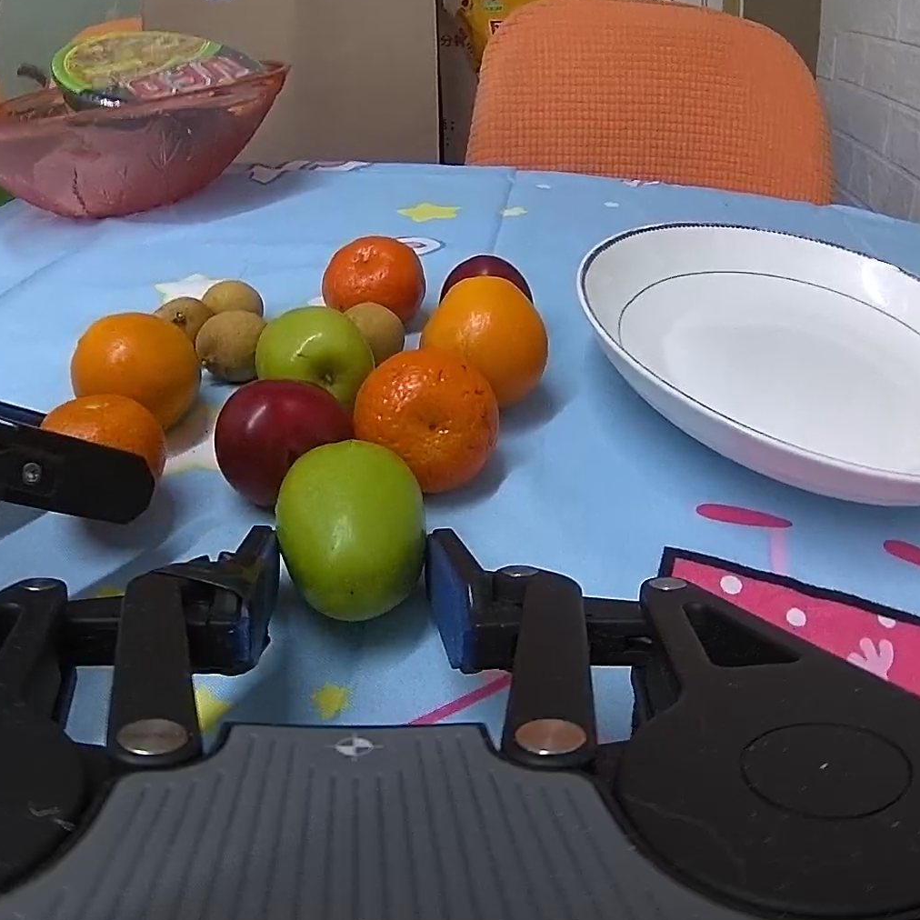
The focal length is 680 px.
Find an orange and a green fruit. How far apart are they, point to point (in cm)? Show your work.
Orange: at (426, 405), depth ≈ 18.1 cm
Green fruit: at (351, 507), depth ≈ 12.9 cm
Offset across the image ≈ 2.6 cm
Depth offset = 18.1 - 12.9 = 5.2 cm
Total distance = sqrt(offset across the image^2 + depth offset^2) = sqrt(2.6^2 + 5.2^2) = 5.8 cm
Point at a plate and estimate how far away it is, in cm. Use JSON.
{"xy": [805, 360], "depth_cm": 23.5}
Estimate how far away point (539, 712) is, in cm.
6.1
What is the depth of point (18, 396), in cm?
25.1
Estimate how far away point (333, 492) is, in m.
0.131
